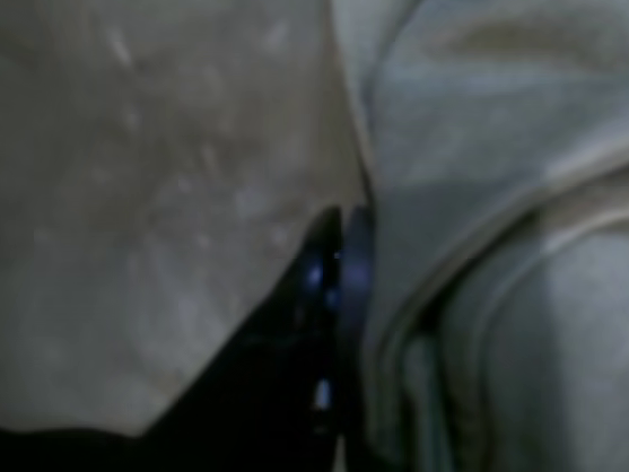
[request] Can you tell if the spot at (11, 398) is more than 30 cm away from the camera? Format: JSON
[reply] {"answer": false}
